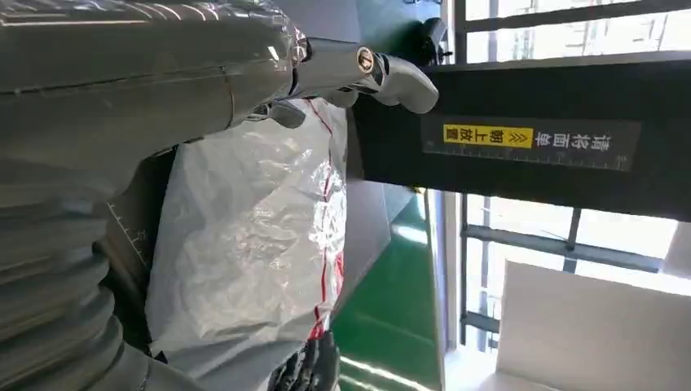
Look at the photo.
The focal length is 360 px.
the point at column 143, row 241 depth: 205 millimetres
